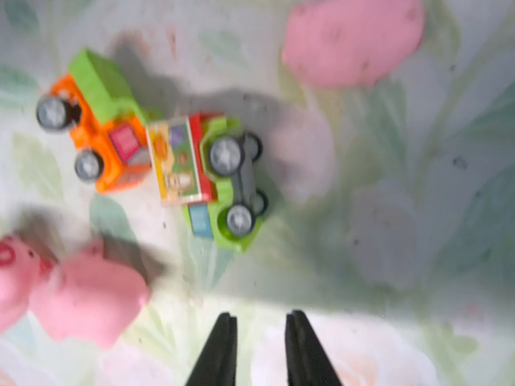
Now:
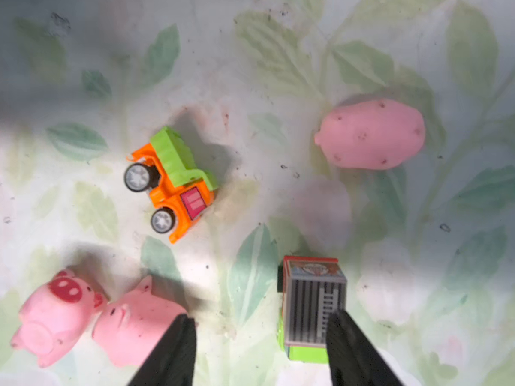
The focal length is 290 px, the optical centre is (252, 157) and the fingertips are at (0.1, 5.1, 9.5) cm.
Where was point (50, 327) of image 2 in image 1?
out of view
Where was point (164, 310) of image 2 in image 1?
[110, 275]
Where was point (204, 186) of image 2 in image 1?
[137, 121]
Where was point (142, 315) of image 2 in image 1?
[80, 281]
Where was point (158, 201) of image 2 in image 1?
[81, 142]
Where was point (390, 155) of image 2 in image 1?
[374, 55]
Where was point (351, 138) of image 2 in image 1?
[320, 38]
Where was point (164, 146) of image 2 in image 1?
[84, 73]
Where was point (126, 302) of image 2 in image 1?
[62, 267]
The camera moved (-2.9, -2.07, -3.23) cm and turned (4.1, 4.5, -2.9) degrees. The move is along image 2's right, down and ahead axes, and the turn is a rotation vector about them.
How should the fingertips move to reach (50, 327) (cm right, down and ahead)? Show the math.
In image 1: out of view, so can't triangulate
Estimated depth ≈ 14.2 cm
Right of the camera ≈ -10.0 cm
Down from the camera ≈ 7.8 cm
Offset = (right, down, depth) - fingertips = (-10.0, 7.8, 14.2) - (0.1, 5.1, 9.5) = (-10.1, 2.7, 4.7) cm
If I closed now, would that point be between the fingertips? no
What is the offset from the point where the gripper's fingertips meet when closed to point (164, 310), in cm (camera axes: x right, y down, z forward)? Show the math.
In image 1: (110, 275)
Lens distortion: small
Corrected for the turn = (110, 275) rotated by (-4.1, -4.5, 2.9) degrees = (68, 297)
Disparity in x = 68 - 164 = -96 px
Pixels from centre = 68 - 252 = -184 px
Depth = (focal length × move right - pixels from centre × move ahead) / disparity = (290 × (-2.9) - (-184) × (-3.23)) / (-96) = (-841 - 594.32) / (-96) = -1435.32 / (-96) = 15.0 cm
Right of the camera ≈ -4.6 cm
Down from the camera ≈ 7.4 cm
Offset = (right, down, depth) - fingertips = (-4.6, 7.4, 15.0) - (0.1, 5.1, 9.5) = (-4.7, 2.3, 5.5) cm
If I closed now, would that point be between the fingertips? no
